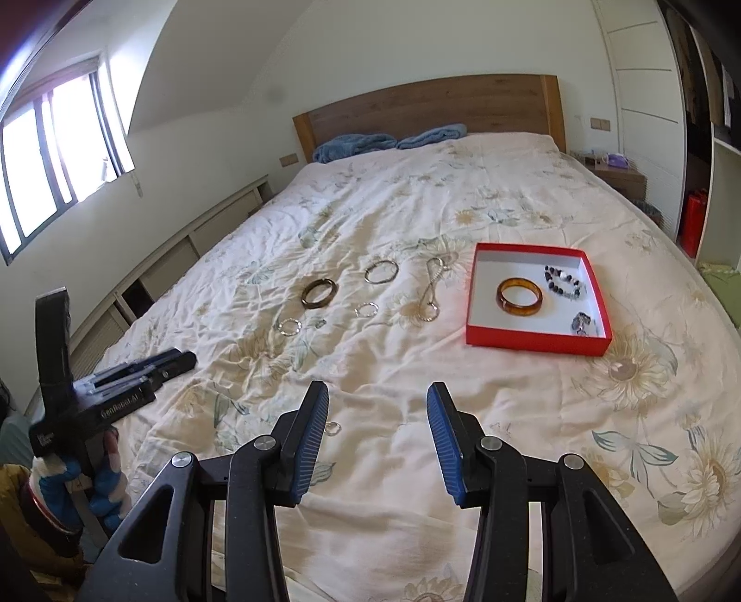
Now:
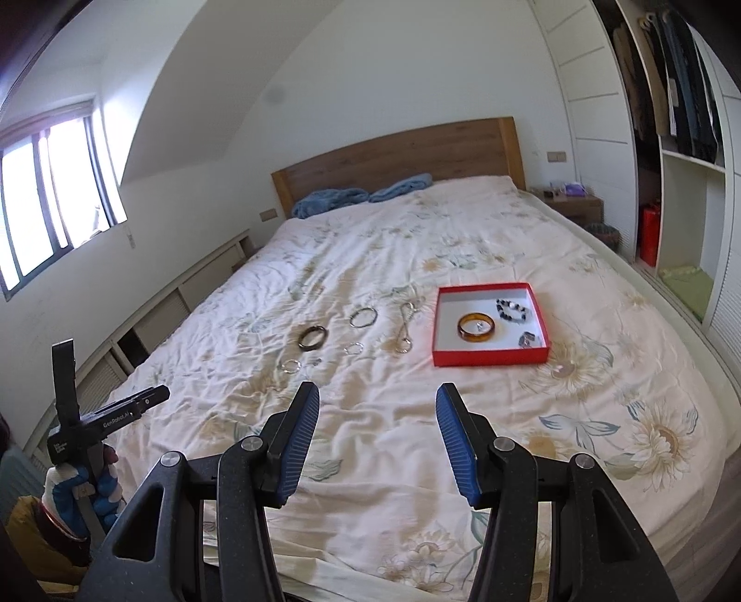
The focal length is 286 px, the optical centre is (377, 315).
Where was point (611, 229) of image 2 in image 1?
[653, 210]
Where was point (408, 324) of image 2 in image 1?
[435, 284]
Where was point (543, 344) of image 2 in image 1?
[601, 331]
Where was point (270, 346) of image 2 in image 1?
[269, 300]
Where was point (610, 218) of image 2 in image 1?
[652, 198]
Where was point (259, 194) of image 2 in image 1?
[279, 139]
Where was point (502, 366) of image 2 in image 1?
[551, 354]
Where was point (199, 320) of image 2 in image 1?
[203, 269]
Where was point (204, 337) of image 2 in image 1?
[204, 288]
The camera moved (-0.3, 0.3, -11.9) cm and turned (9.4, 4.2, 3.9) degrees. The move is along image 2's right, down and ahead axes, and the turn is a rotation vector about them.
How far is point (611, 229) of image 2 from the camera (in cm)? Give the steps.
Same point in image 1: (653, 210)
Lens distortion: too large to triangulate
Depth ~ 131.7 cm
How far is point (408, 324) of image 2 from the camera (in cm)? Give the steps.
Same point in image 1: (435, 284)
Lens distortion: small
With the camera's turn undone = (435, 284) rotated by (-9.4, -4.2, -3.9) degrees = (413, 328)
Disparity in x = 413 - 408 = 5 px, too small to triangulate
Depth ~ 61.5 cm
